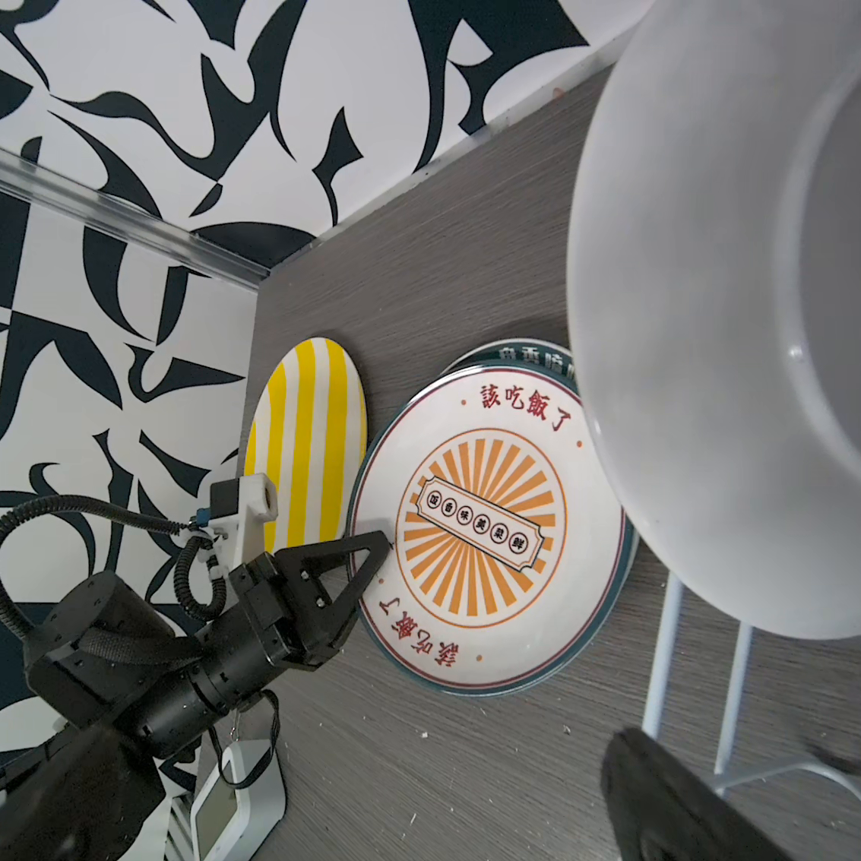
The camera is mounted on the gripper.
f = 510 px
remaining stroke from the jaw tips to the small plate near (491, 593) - 20 centimeters
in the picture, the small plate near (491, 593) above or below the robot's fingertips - above
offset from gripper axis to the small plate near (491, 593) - 7 centimeters to the right / 13 centimeters down
